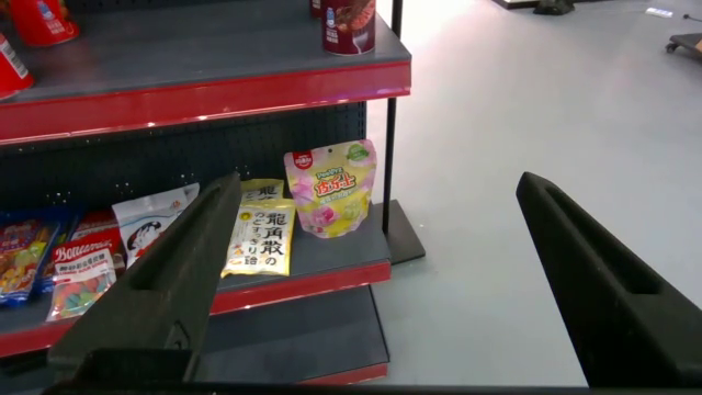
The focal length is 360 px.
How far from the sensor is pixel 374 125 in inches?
77.13

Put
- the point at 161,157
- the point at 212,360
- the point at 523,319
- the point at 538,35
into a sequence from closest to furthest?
1. the point at 161,157
2. the point at 212,360
3. the point at 523,319
4. the point at 538,35

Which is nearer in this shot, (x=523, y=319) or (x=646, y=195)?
(x=523, y=319)

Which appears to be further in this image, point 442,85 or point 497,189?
point 442,85

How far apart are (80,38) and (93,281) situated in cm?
42.9

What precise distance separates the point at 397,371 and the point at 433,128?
4.059 feet

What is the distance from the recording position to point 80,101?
37.2cm

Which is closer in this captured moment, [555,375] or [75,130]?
[75,130]

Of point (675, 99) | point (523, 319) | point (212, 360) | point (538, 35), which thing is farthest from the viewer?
point (538, 35)

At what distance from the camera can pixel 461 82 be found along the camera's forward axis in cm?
218.8

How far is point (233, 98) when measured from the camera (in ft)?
1.299

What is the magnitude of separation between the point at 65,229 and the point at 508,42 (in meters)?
2.749

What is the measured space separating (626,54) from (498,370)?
253.1 centimetres

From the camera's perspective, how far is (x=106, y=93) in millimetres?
374

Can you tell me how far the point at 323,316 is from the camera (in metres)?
1.114

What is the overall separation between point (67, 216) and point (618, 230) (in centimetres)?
184.0

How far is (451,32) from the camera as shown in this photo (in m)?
2.647

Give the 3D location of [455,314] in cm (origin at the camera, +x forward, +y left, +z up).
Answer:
(121.1, -34.7, -38.0)

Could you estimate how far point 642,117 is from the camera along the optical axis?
6.606ft

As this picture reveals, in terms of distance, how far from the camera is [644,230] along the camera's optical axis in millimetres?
1480

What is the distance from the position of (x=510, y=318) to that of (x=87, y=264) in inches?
46.53

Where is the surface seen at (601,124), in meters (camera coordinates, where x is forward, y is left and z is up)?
(1.959, -1.354, 0.414)

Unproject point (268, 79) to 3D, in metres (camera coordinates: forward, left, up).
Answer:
(0.396, 0.092, 0.133)
